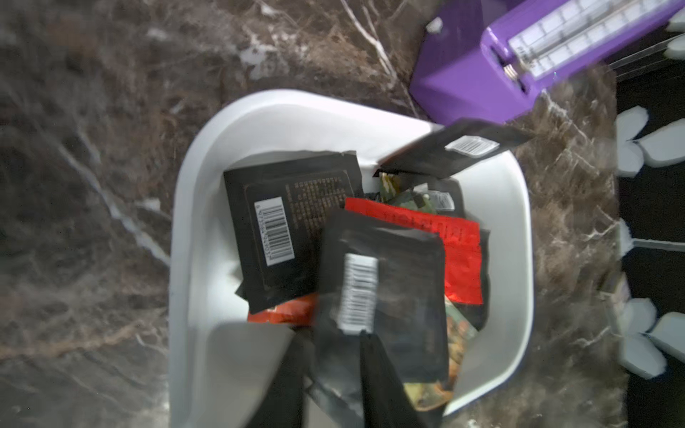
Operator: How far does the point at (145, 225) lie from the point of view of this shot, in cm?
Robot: 13.4
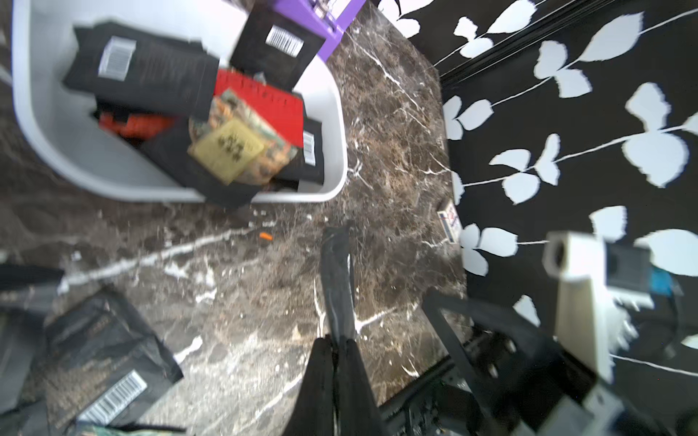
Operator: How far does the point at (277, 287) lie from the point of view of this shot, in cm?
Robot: 27.7
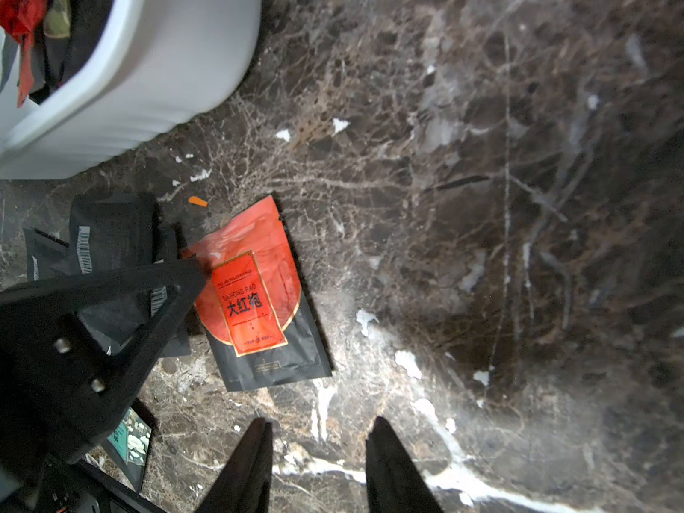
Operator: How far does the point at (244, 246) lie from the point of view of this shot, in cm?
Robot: 14.8
